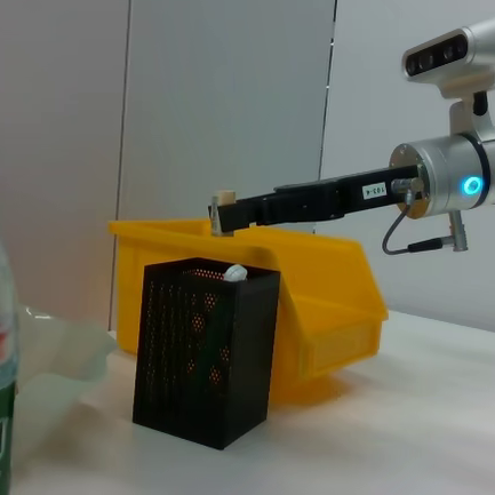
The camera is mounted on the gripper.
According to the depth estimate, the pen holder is 45.3 centimeters from the camera.
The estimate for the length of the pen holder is 13.5 centimeters.
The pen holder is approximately 9.6 centimeters in width.
